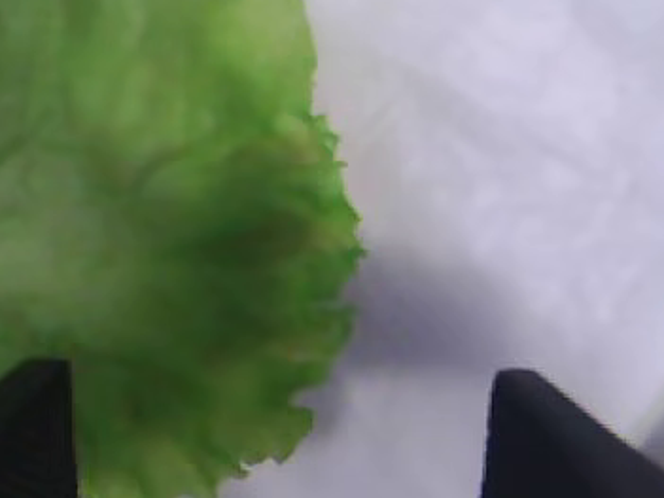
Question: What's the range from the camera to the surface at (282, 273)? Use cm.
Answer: 15.7

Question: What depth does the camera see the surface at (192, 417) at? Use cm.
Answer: 16.2

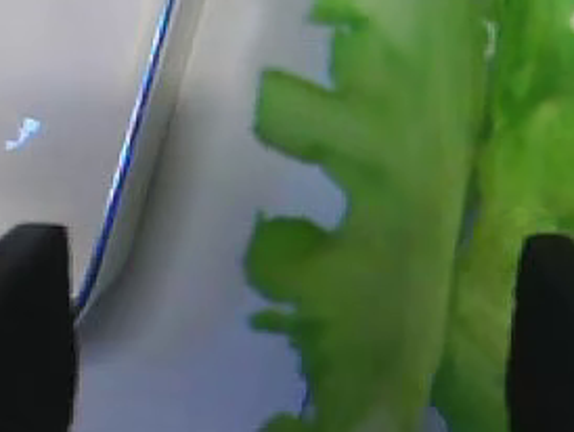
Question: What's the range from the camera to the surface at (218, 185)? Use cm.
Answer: 22.8

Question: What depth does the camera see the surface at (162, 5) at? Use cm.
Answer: 22.9

